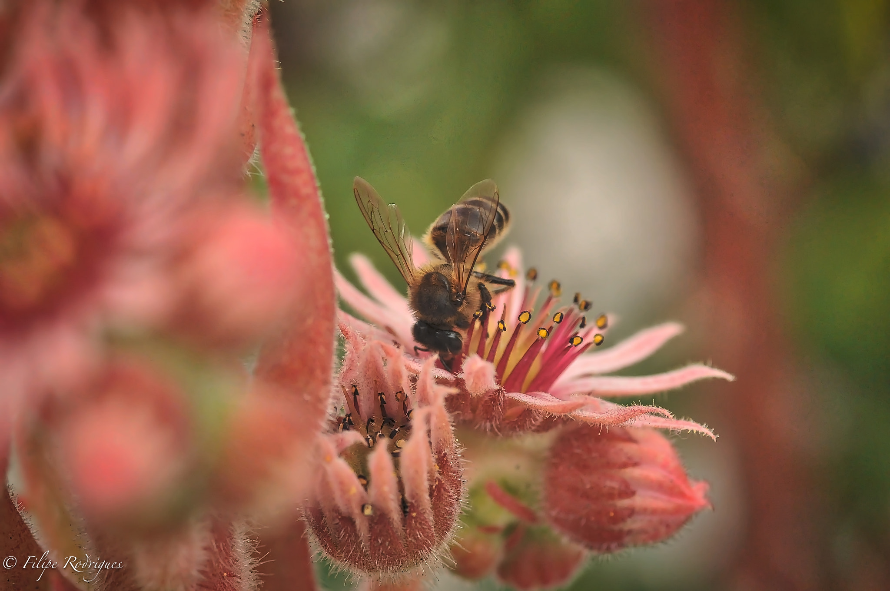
Measured point to point, the hairy flower bud at (385, 466) and pixel (445, 311) are 30 millimeters apart.
The vector from pixel (373, 374) to pixel (88, 4) has a length of 30 millimeters.
Of pixel (373, 374) and pixel (445, 311), the one sitting further away is pixel (445, 311).
